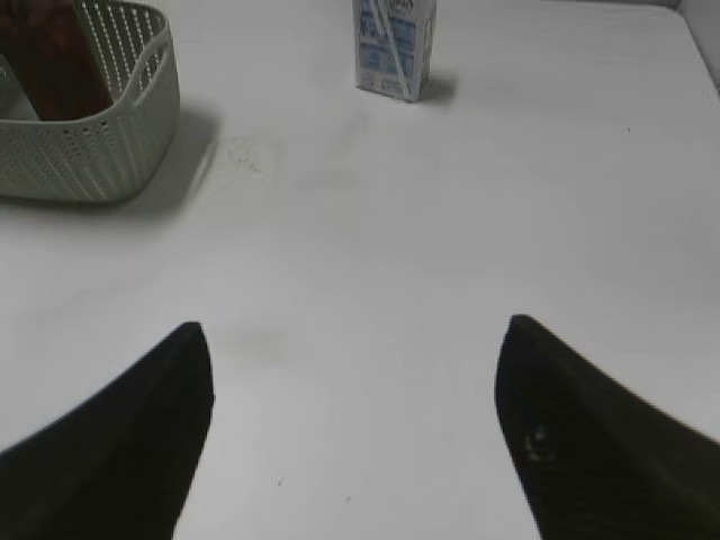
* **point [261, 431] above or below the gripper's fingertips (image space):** below
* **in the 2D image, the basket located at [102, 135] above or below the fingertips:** above
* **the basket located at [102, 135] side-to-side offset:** left 158 mm
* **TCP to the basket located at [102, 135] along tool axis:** 260 mm
